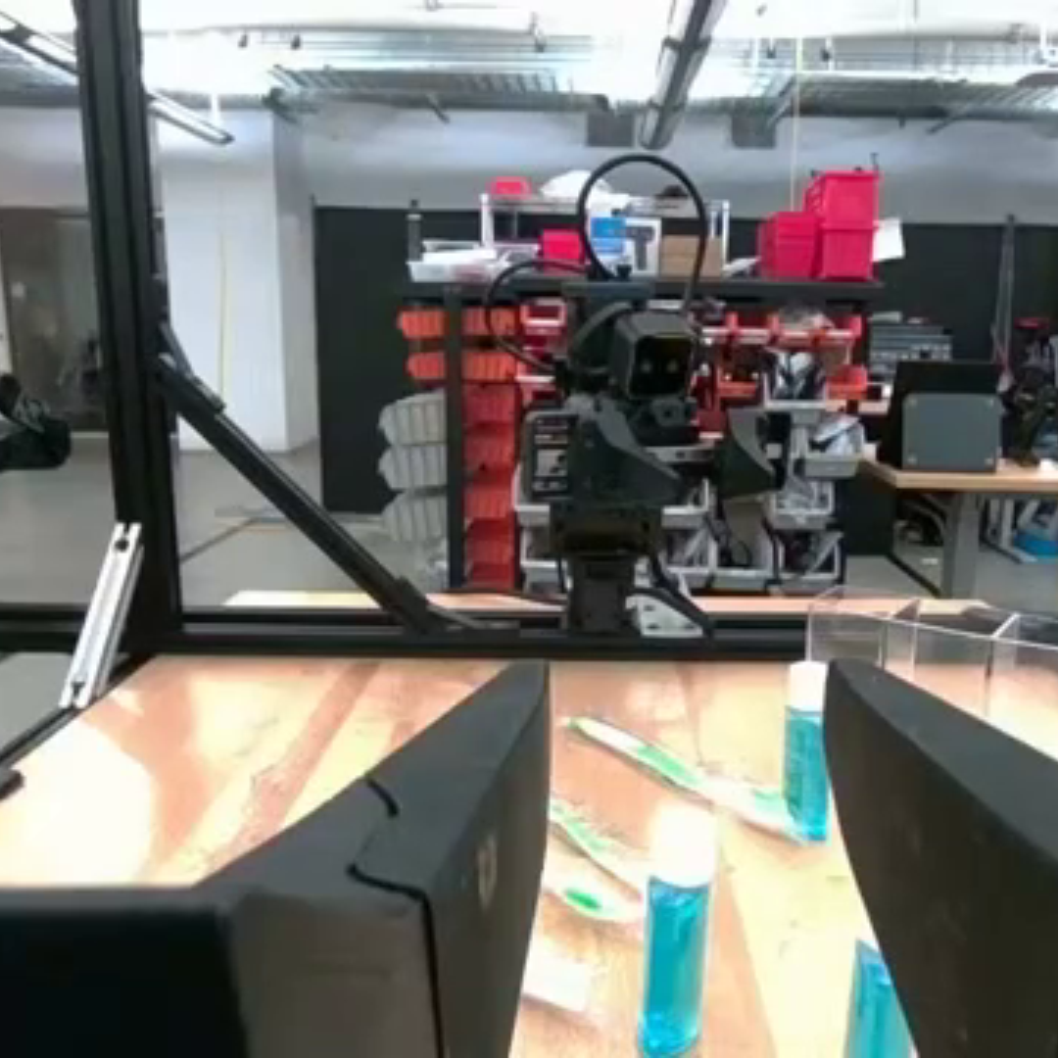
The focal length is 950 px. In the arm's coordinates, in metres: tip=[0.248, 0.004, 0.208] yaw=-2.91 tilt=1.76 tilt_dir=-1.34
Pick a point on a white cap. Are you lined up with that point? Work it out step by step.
White cap: at (680, 856)
Going straight down, the gripper lands: below the picture
Gap right in the picture ≈ 0.021 m
Gap up in the picture ≈ 0.201 m
Picture right, in the arm's axes = (cos(yaw), sin(yaw)) = (cos(-2.91), sin(-2.91)) = (-0.973, -0.230)
Picture up, in the arm's axes = (-sin(yaw), cos(yaw)) = (0.230, -0.973)
Move = gap right × picture right + gap up × picture up = 0.021 × (-0.973, -0.230) + 0.201 × (0.230, -0.973) = (0.026, -0.200) m
New position = tip + move = (0.248, 0.004) + (0.026, -0.200) = (0.274, -0.196) m
Length of the move = √(0.026² + (-0.200)²) = 0.202 m
Lined up (within 0.02 m)? 0.202 ≥ 0.02, so no
